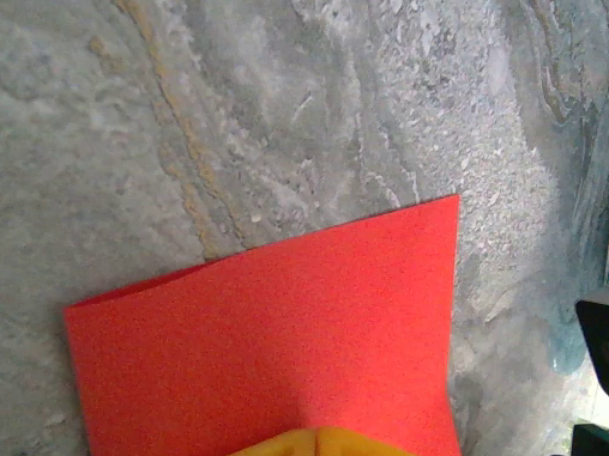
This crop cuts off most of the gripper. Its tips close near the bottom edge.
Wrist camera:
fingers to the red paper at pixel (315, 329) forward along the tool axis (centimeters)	0.8
